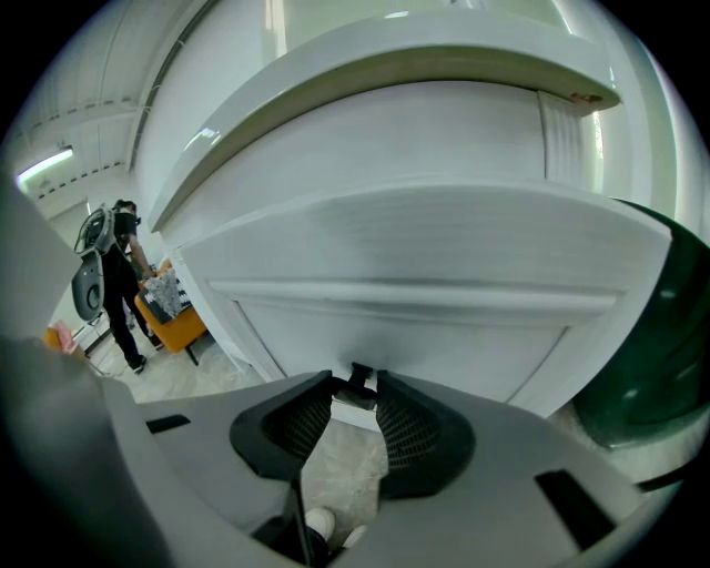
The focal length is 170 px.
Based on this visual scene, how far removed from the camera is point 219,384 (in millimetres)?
659

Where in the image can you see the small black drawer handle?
(357, 387)

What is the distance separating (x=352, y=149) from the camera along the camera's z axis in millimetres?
126

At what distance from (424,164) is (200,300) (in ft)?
2.344

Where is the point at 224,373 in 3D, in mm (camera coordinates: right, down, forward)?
(-715, 456, 720)

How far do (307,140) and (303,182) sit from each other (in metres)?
0.045

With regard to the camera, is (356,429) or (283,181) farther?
(356,429)

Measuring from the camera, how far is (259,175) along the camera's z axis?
0.169 m

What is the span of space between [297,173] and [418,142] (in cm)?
12.6

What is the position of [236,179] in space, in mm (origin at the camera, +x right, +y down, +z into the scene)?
(-167, -157, 180)

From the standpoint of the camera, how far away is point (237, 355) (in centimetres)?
60.0

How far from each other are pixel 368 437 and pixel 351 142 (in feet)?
2.347

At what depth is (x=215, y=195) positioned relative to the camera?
0.679ft

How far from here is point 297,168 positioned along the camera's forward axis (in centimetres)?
15.2

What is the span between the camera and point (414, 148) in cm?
11.0

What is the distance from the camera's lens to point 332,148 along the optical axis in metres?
0.131

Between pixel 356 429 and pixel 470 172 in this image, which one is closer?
pixel 470 172
